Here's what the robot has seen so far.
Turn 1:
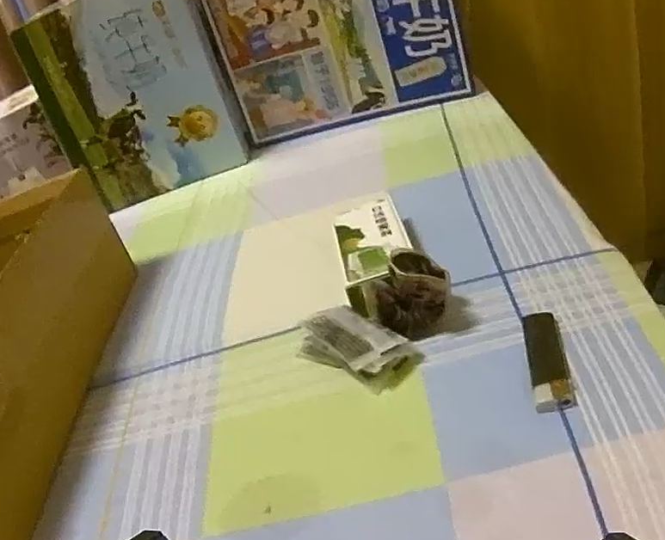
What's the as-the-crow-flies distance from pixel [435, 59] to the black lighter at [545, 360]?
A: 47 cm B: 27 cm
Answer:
A
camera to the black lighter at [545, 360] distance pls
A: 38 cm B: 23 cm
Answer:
A
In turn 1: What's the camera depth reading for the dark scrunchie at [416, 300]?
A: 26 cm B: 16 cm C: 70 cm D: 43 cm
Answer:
D
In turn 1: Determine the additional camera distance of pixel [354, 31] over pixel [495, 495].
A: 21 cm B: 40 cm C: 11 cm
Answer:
B
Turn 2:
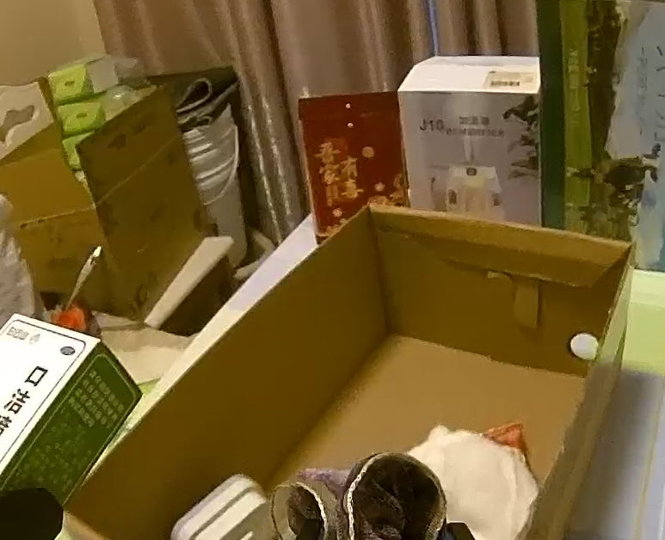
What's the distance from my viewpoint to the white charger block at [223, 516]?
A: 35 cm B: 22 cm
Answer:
A
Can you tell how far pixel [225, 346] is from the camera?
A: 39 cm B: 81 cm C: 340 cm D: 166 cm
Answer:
A
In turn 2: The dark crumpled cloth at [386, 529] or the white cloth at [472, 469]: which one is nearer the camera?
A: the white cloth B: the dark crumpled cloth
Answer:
B
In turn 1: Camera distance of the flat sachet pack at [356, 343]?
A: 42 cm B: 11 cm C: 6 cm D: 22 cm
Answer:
A
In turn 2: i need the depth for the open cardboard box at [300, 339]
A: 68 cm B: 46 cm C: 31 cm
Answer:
B
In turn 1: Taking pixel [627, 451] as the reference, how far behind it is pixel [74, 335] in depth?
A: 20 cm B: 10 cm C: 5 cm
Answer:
A
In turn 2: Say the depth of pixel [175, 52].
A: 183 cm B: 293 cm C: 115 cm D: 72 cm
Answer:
A
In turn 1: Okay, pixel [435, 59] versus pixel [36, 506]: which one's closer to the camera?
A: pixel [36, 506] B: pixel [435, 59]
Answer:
A
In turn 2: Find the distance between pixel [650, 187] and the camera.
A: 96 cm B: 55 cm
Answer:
B
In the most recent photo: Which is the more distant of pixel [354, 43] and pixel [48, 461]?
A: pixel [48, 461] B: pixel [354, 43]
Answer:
B
